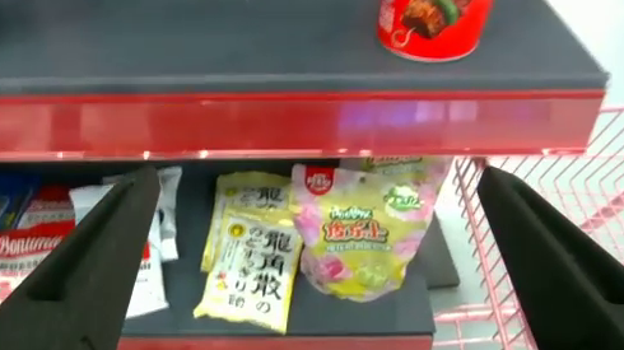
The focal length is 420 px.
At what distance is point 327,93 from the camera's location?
9.93 inches

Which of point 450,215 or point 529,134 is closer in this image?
point 529,134

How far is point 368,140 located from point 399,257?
314mm

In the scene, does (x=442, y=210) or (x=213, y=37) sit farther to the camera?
(x=442, y=210)

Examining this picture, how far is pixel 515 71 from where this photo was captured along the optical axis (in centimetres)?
25.8

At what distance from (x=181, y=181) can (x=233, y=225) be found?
6.27 inches

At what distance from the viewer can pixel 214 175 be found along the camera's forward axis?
0.734 meters

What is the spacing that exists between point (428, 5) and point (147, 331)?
0.532m

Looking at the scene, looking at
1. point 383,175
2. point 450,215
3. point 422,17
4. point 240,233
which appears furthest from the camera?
point 450,215

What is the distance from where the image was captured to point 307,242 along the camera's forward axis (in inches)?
21.37

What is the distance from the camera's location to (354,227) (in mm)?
519

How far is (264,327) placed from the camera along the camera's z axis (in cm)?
56.5

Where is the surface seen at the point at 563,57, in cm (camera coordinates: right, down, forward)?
(15.2, -7.1, 26.8)

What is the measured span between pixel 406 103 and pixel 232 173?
1.682 ft

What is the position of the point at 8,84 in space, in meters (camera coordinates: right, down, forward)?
(-0.185, -0.055, 0.246)

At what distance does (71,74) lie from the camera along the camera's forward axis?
253mm

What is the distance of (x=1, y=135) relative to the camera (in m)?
0.251
